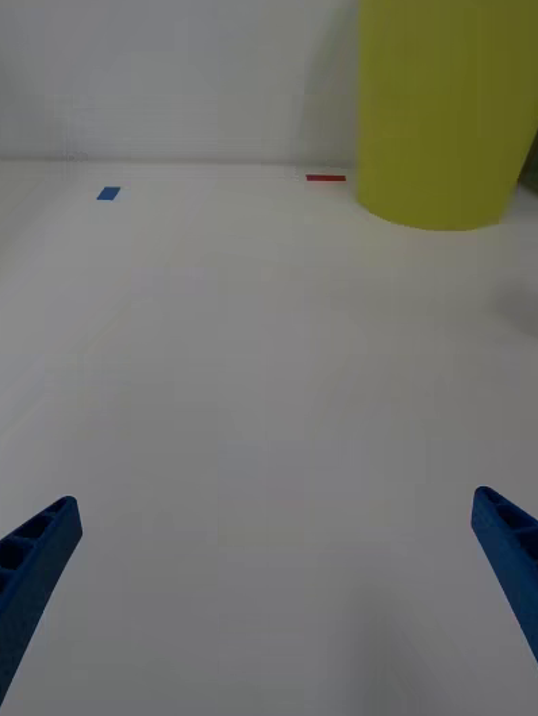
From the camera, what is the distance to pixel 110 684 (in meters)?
0.208

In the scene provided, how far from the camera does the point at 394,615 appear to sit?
0.227 meters

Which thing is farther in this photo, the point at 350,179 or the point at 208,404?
the point at 350,179

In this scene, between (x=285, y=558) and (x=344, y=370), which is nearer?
(x=285, y=558)

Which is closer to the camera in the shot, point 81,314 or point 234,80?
point 81,314

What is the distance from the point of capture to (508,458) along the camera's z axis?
29.3 centimetres

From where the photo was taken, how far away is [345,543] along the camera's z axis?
10.01 inches

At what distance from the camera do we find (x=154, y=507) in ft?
0.891

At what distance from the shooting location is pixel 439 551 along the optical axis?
0.250 metres

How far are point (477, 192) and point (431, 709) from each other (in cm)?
42.6

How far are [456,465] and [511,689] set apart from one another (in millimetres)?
112

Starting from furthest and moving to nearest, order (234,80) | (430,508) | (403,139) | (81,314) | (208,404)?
(234,80)
(403,139)
(81,314)
(208,404)
(430,508)

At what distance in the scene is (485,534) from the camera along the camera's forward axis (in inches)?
5.35

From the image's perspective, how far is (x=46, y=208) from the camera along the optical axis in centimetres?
55.0

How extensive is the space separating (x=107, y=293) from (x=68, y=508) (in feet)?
1.003

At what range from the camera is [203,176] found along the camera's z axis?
0.619 m

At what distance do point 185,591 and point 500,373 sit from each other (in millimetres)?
241

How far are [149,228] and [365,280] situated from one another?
218mm

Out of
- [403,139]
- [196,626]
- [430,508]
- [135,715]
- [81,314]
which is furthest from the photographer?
[403,139]

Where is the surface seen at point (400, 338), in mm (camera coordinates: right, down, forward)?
(95, -14, 379)

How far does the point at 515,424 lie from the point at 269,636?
0.622ft

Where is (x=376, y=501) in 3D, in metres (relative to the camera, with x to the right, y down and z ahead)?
(0.055, 0.074, 0.273)

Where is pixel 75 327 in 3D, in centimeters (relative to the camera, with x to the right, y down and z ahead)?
(-14.2, -2.2, 39.2)
